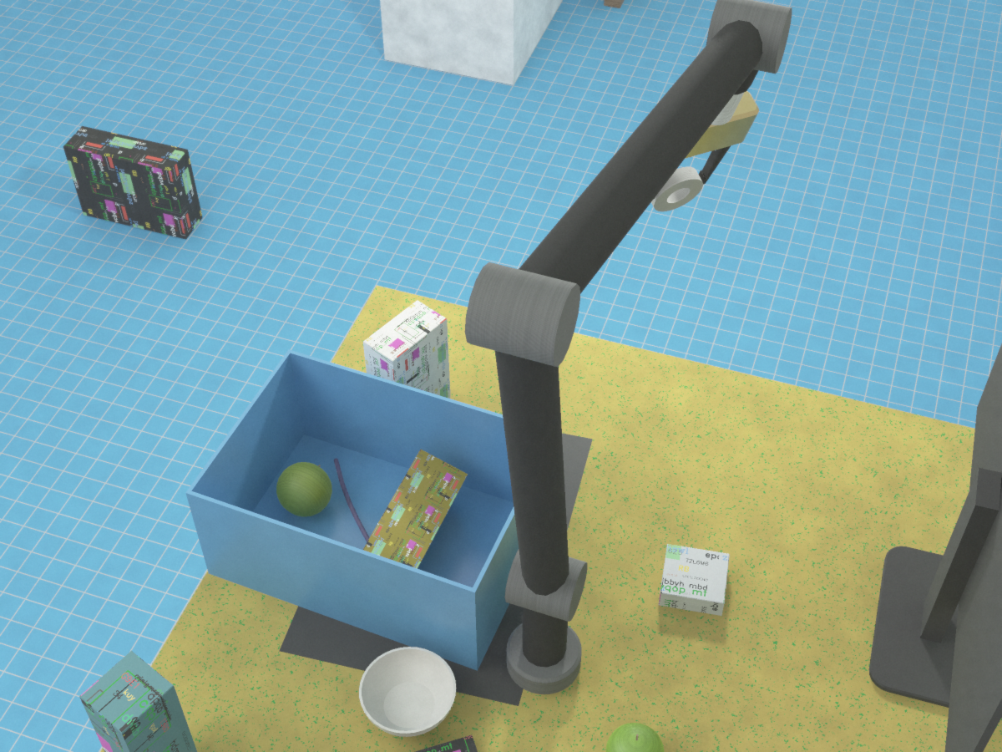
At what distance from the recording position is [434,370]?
188.4 cm

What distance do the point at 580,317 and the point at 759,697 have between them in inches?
65.92

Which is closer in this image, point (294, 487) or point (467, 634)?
point (467, 634)

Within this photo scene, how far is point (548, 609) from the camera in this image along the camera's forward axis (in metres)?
1.505

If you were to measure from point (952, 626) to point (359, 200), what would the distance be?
7.180 ft

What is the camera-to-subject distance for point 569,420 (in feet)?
6.329

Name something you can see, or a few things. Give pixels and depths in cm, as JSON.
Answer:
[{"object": "box", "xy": [694, 580], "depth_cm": 170.8}]

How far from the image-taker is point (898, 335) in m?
3.165

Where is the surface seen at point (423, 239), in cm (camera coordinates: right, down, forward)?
(-19.5, -34.5, 340.3)

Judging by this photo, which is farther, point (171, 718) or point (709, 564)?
point (709, 564)

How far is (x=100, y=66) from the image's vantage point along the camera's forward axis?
12.882 feet

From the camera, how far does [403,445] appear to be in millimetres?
1833

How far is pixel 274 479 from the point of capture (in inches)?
72.98

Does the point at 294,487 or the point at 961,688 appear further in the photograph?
the point at 294,487

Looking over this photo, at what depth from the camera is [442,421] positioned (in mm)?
1761

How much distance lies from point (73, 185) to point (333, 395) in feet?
6.653

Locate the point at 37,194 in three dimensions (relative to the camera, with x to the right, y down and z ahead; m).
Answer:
(-1.214, -0.476, 3.531)

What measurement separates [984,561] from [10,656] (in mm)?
1866
